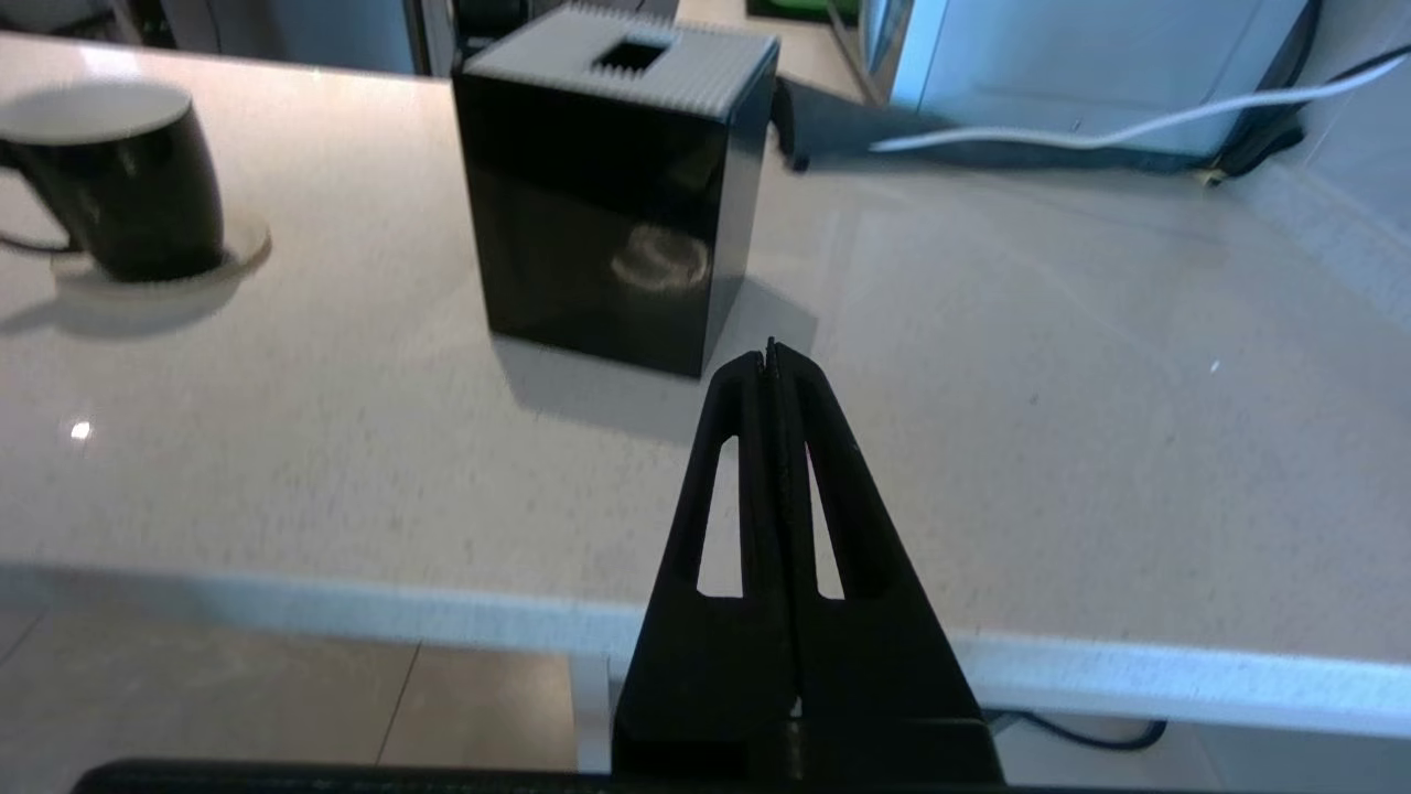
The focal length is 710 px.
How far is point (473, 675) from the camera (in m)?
1.092
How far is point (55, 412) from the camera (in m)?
0.335
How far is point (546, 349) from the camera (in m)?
0.397
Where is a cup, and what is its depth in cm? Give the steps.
Position in the image: (122, 182)
Edges: (97, 79), (124, 282)
Span in pixels = sqrt((124 - 97)^2 + (282 - 79)^2) = 205 px
Real span: about 11.6 cm
Depth = focal length * real span / span in pixels = 710 * 11.6 / 205 = 40.2 cm
